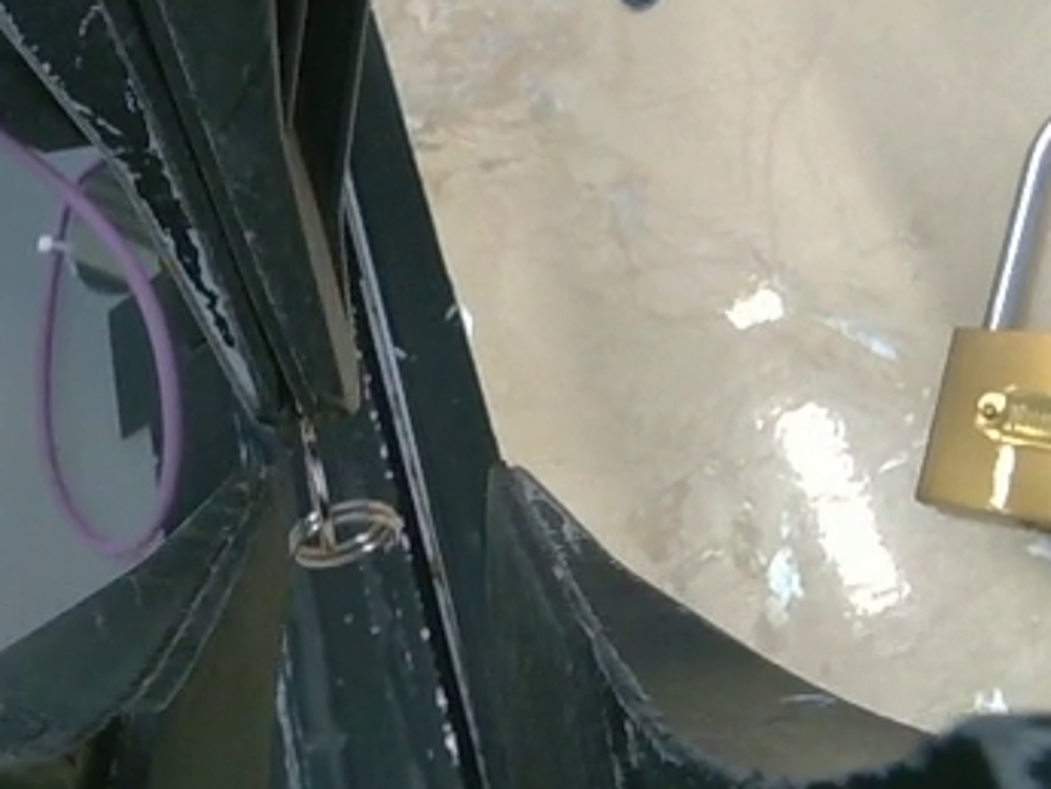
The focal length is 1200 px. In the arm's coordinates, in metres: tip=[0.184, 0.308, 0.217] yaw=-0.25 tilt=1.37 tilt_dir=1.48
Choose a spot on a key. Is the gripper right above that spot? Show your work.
Key: at (342, 528)
Where the gripper would land: (898, 684)
Error right in the picture ~ -0.013 m
Error up in the picture ~ -0.001 m
Picture right, in the arm's axes = (cos(yaw), sin(yaw)) = (cos(-0.25), sin(-0.25)) = (0.969, -0.247)
Picture up, in the arm's axes = (-sin(yaw), cos(yaw)) = (0.247, 0.969)
Move = error right * picture right + error up * picture up = -0.013 * (0.969, -0.247) + (-0.001) * (0.247, 0.969) = (-0.013, 0.002) m
Goal = tip + move = (0.184, 0.308) + (-0.013, 0.002) = (0.171, 0.310) m
Distance to move = sqrt((-0.013)**2 + 0.002**2) = 0.013 m
Lined up (within 0.02 m)? 0.013 < 0.02, so yes
